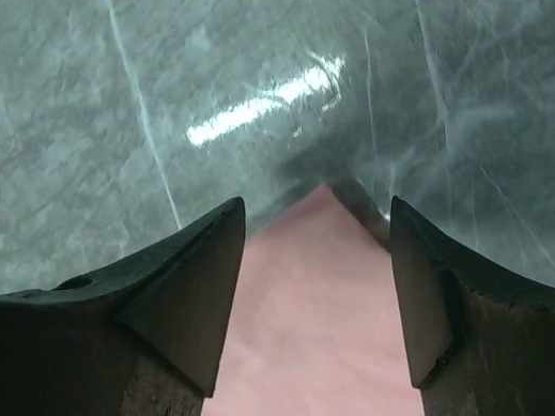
Lining my fingers up with the pink cloth near column 313, row 347 takes a sideways move of 0.002 m left.
